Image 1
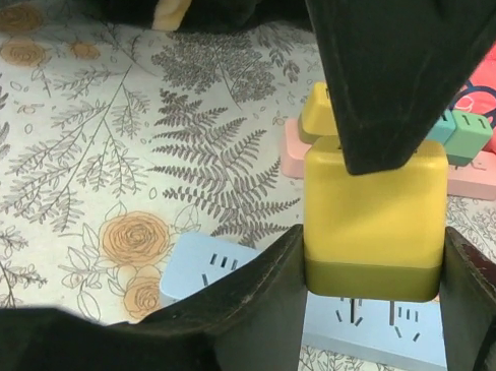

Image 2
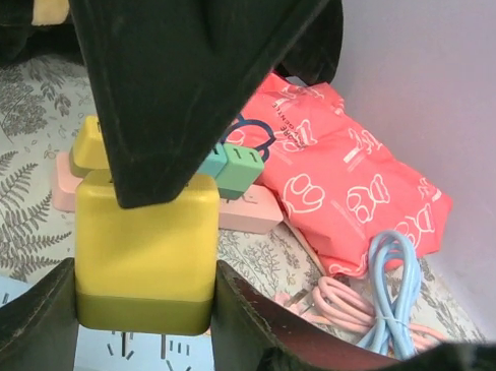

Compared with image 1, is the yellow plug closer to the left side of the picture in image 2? yes
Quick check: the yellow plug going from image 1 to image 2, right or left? left
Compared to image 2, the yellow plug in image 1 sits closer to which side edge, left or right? right
